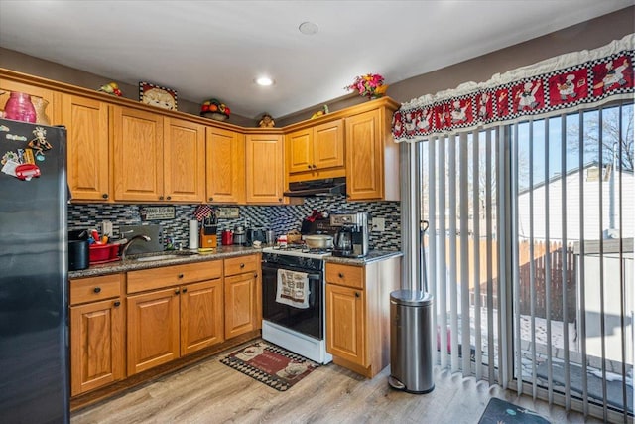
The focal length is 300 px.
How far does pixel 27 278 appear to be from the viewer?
61.6 inches

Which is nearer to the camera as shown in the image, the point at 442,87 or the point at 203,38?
the point at 203,38

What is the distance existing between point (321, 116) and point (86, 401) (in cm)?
292

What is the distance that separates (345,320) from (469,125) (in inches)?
70.3

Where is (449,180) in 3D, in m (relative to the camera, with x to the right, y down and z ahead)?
(1.06, -0.25, 2.41)

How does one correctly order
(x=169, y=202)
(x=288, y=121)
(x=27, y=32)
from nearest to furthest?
(x=27, y=32), (x=169, y=202), (x=288, y=121)

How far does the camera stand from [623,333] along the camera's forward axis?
1750mm

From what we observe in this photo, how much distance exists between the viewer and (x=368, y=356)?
2322 mm

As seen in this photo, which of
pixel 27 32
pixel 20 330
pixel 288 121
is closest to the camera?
pixel 20 330

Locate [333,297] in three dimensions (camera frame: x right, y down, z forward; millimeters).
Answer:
(137, 712, 2514)

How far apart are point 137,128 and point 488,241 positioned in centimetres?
296

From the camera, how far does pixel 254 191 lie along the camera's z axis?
3346mm

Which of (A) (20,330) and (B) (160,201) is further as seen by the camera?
(B) (160,201)

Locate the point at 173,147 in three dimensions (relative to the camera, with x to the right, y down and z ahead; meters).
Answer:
(-1.33, -0.59, 2.78)

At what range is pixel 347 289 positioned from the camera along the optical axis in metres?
2.41

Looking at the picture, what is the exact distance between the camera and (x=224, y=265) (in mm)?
2789

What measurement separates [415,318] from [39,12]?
122 inches

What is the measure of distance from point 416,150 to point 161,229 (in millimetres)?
2523

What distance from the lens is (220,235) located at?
3475 millimetres

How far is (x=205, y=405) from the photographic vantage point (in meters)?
2.05

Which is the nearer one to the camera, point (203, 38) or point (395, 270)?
point (203, 38)

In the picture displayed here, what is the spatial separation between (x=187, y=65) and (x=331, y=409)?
2.82 m

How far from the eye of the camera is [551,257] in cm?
200
